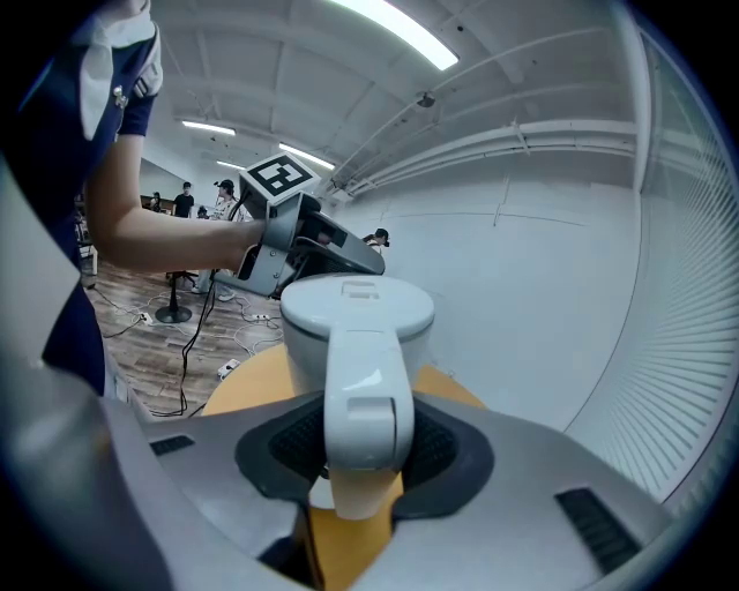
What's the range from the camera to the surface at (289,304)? Estimated at 11.4 cm.
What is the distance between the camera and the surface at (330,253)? The camera is 17.4 cm from the surface at (330,253).
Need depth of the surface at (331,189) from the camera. That's 398.2 cm.
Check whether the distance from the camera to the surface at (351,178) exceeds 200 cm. yes
